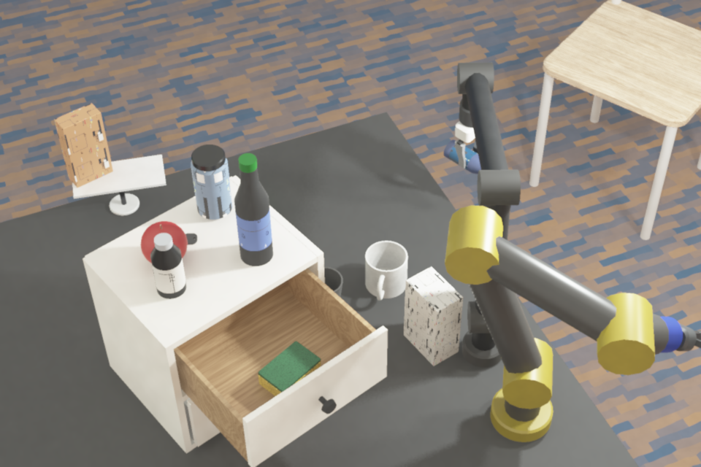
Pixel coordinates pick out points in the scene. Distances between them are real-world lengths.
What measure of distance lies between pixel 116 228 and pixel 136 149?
1.16 metres

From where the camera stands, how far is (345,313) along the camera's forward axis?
6.775 ft

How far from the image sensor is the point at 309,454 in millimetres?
2159

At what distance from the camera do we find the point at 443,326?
222.9cm

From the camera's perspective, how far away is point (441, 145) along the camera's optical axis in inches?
145.61

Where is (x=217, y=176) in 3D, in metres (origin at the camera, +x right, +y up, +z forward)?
(-0.239, 0.102, 2.072)

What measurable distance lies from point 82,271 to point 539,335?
3.217 feet

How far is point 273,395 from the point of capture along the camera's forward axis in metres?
2.05

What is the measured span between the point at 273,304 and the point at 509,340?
1.536 ft

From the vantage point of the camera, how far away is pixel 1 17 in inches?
165.87

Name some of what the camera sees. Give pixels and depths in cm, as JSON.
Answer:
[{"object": "sponge", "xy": [288, 368], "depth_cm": 204.7}, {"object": "bottle", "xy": [168, 267], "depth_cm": 195.9}]

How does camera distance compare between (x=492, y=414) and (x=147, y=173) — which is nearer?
(x=492, y=414)

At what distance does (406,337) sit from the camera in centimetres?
235.2

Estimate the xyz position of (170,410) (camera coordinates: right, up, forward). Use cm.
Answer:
(-32.8, -32.3, 210.5)

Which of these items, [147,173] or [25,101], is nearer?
[147,173]

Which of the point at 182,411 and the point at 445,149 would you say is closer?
the point at 182,411

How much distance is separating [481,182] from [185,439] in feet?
2.37

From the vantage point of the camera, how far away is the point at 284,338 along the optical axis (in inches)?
84.23
